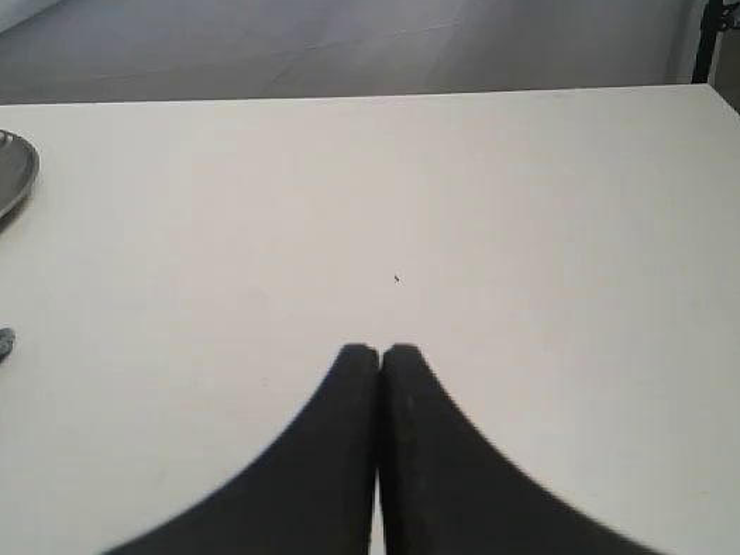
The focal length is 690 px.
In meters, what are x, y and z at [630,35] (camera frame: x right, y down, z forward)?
(0.320, -0.297, 0.843)

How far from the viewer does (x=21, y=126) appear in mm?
622

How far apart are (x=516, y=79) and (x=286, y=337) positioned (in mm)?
615

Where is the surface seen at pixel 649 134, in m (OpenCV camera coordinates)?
(0.229, -0.118, 0.568)

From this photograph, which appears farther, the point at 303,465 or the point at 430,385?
the point at 430,385

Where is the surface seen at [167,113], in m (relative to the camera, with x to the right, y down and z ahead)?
(-0.189, -0.153, 0.641)

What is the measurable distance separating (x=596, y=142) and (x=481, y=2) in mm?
345

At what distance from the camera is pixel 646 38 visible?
33.21 inches

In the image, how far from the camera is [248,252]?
0.454m

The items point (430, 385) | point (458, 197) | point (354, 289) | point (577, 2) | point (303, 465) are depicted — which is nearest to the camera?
point (303, 465)

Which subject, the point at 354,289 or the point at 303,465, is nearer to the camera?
the point at 303,465

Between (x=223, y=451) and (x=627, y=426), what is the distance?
0.188 meters

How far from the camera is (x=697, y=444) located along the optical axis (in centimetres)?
32.3

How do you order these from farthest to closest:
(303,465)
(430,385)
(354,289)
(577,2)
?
(577,2)
(354,289)
(430,385)
(303,465)

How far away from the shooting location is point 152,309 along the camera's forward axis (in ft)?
1.341

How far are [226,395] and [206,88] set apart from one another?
2.213 feet

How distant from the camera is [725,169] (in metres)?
0.519

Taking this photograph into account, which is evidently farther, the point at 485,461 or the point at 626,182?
the point at 626,182

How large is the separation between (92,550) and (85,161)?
1.227ft

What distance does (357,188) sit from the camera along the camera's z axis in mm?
519

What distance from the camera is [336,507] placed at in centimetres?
7.0

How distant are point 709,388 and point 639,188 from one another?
19.5 cm

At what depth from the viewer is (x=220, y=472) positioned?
316 millimetres
